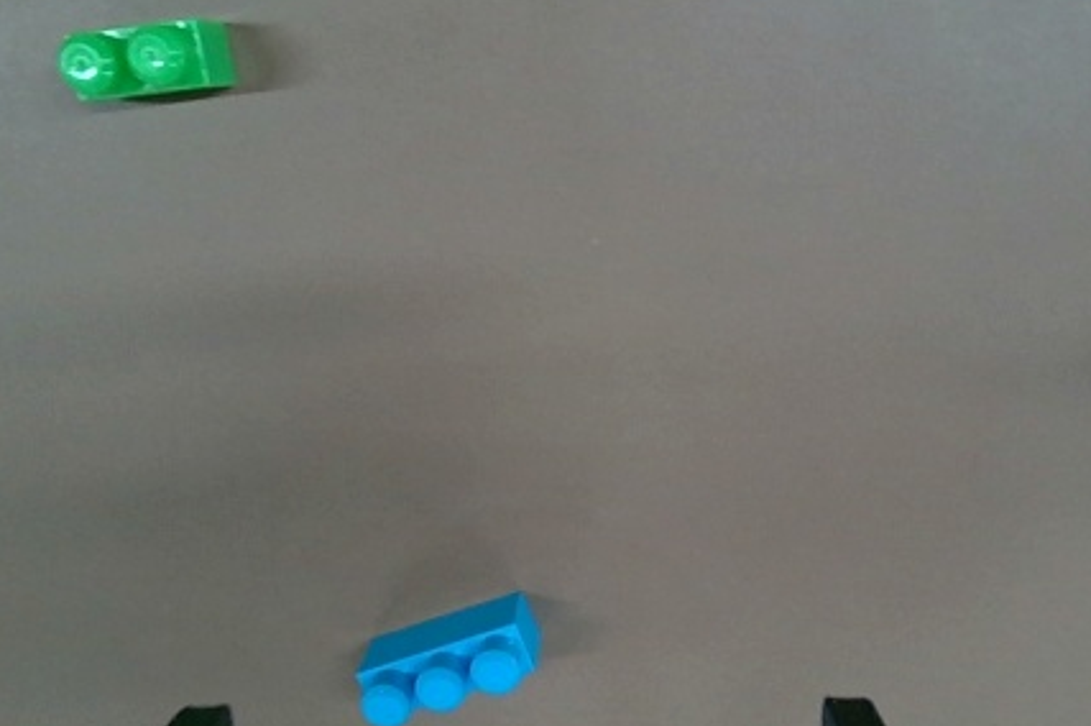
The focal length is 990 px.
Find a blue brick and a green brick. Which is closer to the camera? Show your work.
Blue brick: pixel (448, 660), depth ≈ 53.3 cm
Green brick: pixel (144, 62), depth ≈ 44.1 cm
Depths: 44.1 < 53.3
Answer: green brick
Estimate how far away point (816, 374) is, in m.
0.536
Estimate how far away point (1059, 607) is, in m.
0.572
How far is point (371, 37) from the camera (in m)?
0.491
